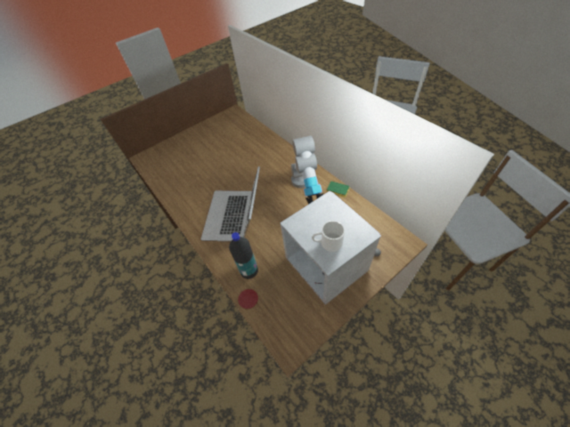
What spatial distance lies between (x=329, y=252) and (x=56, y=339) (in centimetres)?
224.5

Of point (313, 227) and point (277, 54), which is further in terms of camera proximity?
point (277, 54)

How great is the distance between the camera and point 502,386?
1.74 metres

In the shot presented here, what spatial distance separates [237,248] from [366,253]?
511 mm

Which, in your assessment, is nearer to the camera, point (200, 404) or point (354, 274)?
point (354, 274)

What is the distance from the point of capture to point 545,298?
6.644 ft

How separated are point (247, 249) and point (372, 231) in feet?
1.65

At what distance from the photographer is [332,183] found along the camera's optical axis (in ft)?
5.40

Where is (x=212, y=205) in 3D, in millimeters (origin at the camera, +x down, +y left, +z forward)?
(-43, 408, 1636)

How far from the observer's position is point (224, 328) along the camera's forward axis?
207.3 cm

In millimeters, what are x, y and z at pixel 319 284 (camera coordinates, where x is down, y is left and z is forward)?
(318, -154, 1305)

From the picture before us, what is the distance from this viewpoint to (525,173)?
1687 millimetres

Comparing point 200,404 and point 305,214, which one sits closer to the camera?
point 305,214

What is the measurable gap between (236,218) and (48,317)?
185.2cm

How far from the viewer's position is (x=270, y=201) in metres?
1.64

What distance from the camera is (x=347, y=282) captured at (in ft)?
4.12

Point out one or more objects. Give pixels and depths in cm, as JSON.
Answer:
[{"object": "sponge", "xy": [337, 189], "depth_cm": 162.0}, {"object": "mug", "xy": [331, 232], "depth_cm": 112.4}, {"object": "bottle", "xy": [243, 256], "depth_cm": 119.6}, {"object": "coaster", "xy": [248, 299], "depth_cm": 130.2}]

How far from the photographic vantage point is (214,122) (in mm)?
2132
